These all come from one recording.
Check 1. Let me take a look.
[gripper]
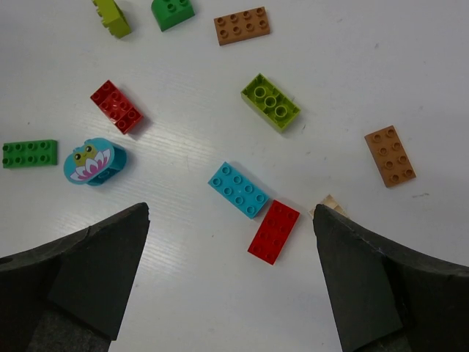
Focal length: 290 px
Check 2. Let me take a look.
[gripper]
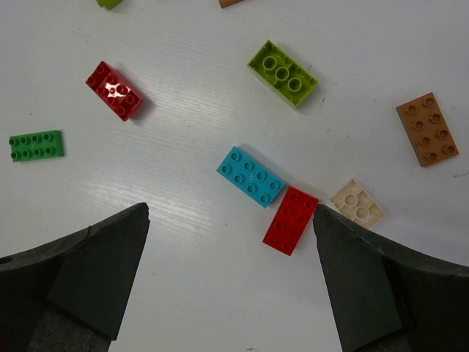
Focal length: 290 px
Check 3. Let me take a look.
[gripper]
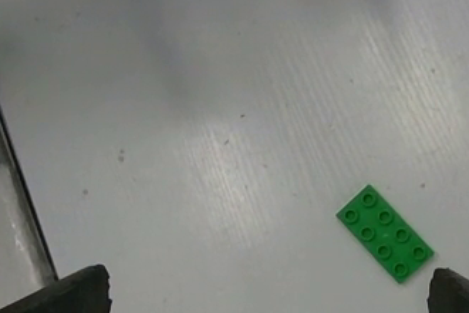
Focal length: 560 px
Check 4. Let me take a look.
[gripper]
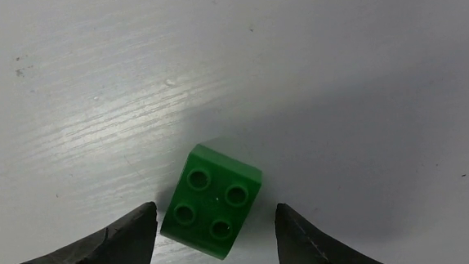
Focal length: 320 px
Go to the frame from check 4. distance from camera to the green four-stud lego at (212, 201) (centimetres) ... 13.0
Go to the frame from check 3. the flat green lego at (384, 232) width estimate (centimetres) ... 3.1
